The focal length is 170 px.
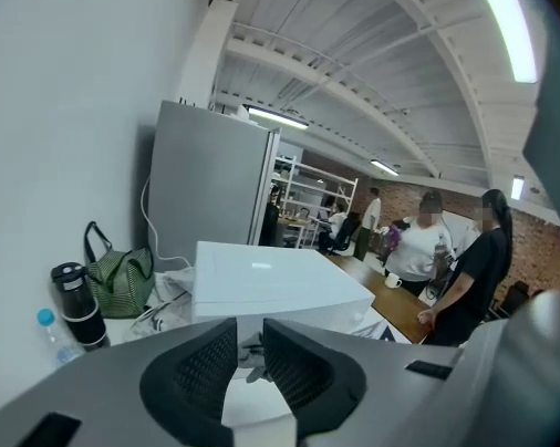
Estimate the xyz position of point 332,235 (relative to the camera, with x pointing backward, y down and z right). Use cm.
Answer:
(-341.3, 23.3, 108.0)

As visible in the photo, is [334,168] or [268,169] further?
[334,168]

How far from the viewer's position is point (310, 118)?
317.8 centimetres

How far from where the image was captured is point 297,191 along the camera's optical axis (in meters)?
3.773

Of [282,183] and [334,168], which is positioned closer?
[282,183]

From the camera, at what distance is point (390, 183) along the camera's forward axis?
170.62 inches

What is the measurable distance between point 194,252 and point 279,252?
1.502 ft

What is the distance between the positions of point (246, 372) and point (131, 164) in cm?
81.9

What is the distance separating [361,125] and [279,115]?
1.556 metres

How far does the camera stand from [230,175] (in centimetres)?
71.1

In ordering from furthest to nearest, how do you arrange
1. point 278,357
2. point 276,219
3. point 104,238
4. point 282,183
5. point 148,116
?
point 282,183
point 276,219
point 148,116
point 104,238
point 278,357

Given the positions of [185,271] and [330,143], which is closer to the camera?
[185,271]

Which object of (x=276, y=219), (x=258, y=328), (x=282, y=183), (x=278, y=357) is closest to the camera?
(x=278, y=357)

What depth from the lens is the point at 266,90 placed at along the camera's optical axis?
241.4cm

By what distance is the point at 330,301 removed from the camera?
12.43 inches

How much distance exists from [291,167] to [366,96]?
1.881m

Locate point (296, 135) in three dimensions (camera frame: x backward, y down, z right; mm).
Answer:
(-3532, -1958, 395)

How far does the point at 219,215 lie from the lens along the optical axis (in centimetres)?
73.6

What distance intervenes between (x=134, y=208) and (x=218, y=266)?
61.7 cm

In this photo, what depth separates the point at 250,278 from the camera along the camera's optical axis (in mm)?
325

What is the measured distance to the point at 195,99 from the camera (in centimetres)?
92.4

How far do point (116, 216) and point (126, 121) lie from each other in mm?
359

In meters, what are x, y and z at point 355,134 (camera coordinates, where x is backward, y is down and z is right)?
(-3.267, -1.879, 1.648)
